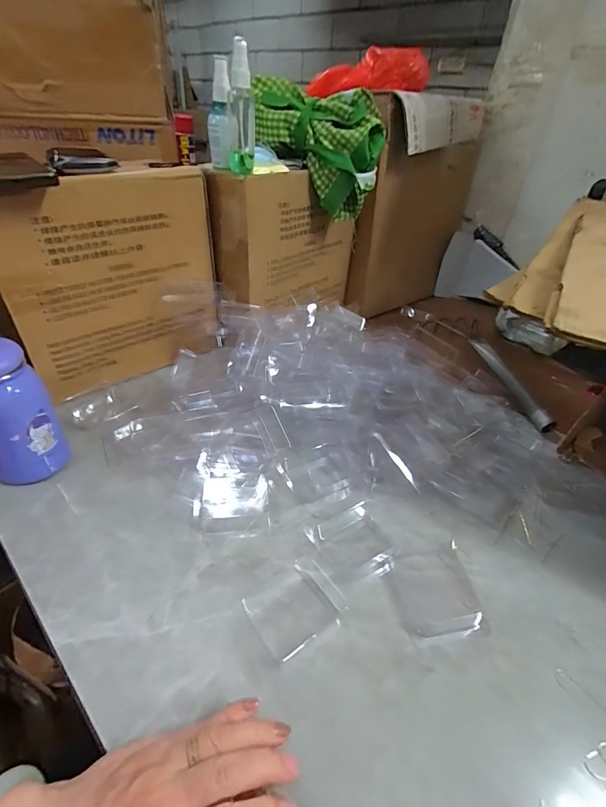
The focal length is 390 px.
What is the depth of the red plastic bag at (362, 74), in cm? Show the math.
Edges: (310, 81), (429, 74)
Real size: about 20.3 cm
Size in the image = sqrt((429 - 310)^2 + (81 - 74)^2) = 119 px
Depth = focal length * real size / size in the image = 390 * 20.3 / 119 = 66.5 cm
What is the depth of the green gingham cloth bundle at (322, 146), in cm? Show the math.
Edges: (338, 93), (338, 220)
Real size: about 19.7 cm
Size in the image = 220 - 93 = 127 px
Depth = focal length * real size / size in the image = 390 * 19.7 / 127 = 60.5 cm
